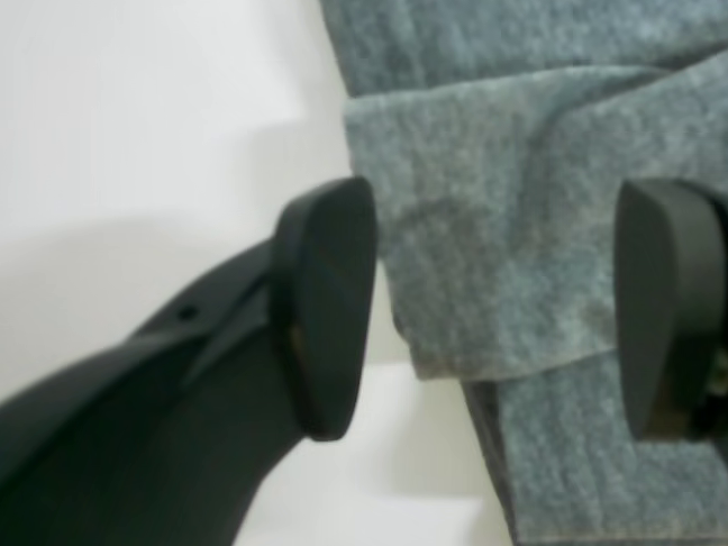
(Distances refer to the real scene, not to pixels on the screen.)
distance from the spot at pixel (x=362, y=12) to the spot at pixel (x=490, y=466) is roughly 5.0 in
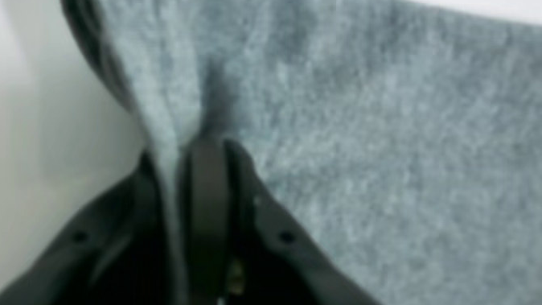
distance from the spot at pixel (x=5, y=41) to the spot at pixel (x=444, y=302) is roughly 6.0 in
